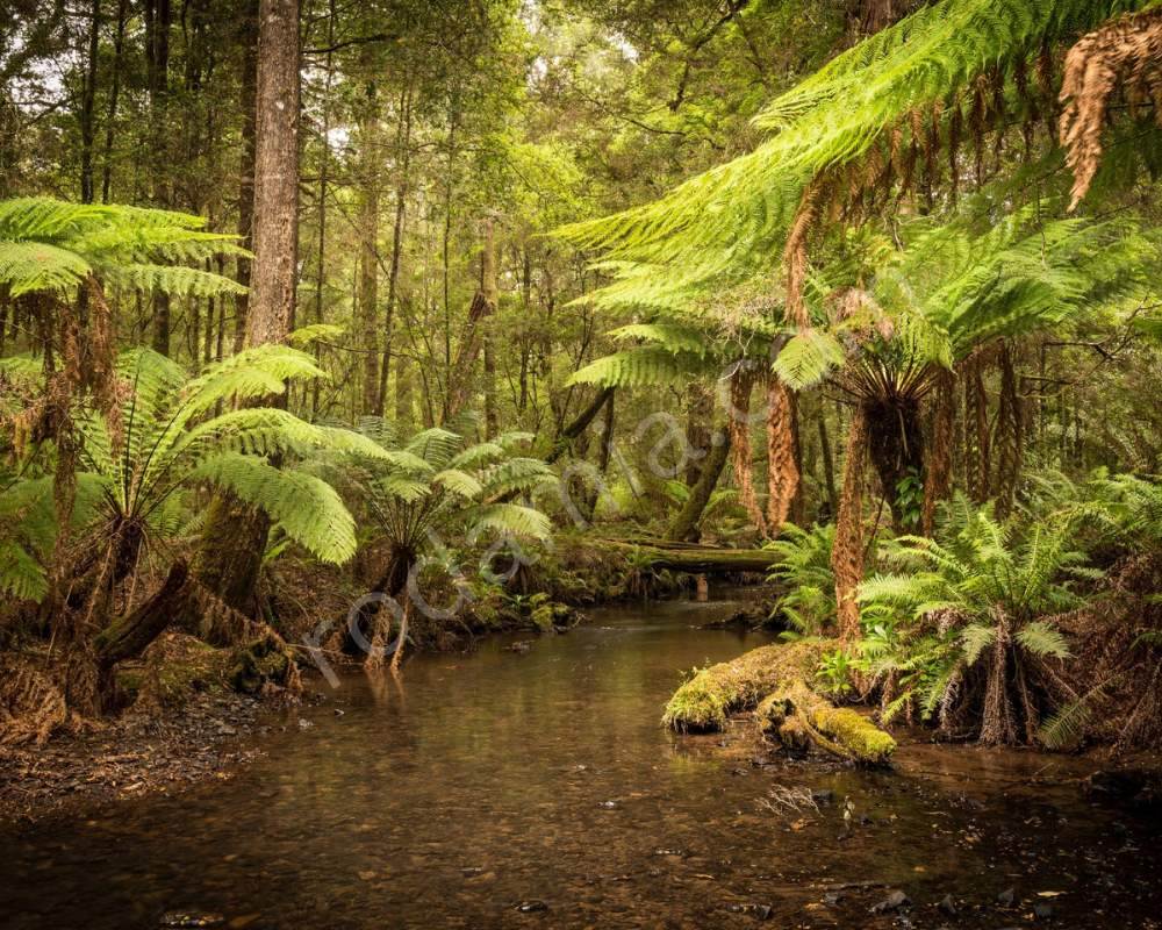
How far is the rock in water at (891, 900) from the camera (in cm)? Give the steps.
Edge pixels: (870, 911), (906, 894)
Actual size ~ 13.4 cm
Apparent size = sqrt((906 - 870)**2 + (911 - 894)**2) = 40 px
Focal length ~ 830 px
Distance = focal length * actual size / apparent size = 830 * 13.4 / 40 = 278.1 cm
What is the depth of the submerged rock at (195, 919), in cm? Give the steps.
Edge pixels: (159, 920), (224, 920)
Actual size ~ 22.2 cm
Apparent size = 224 - 159 = 65 px
Distance = focal length * actual size / apparent size = 830 * 22.2 / 65 = 283.5 cm
